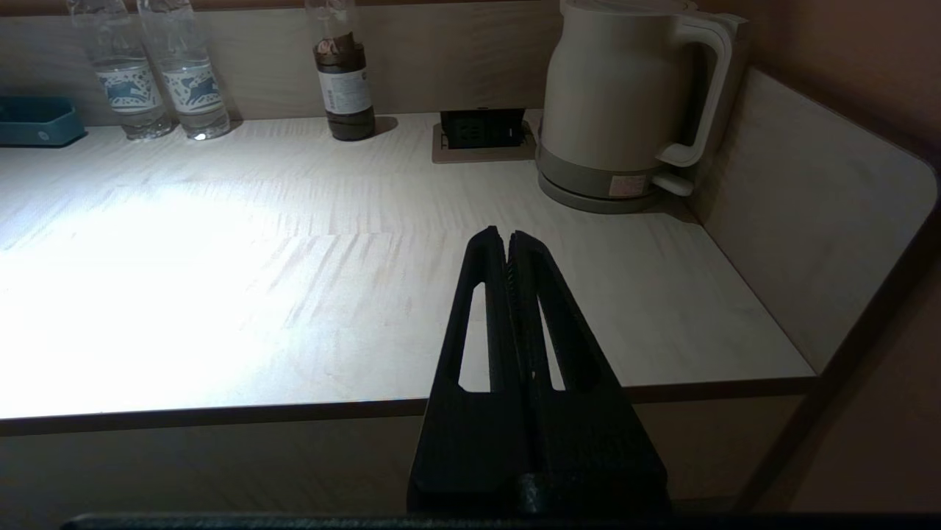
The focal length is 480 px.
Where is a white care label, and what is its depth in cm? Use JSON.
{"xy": [344, 87], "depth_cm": 60.8}
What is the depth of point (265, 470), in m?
0.353
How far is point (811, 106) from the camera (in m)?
0.322
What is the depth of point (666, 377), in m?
0.332
